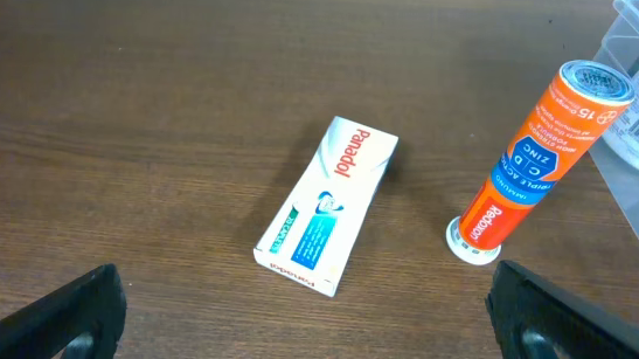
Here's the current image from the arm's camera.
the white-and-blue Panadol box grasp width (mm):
46
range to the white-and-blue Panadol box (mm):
214
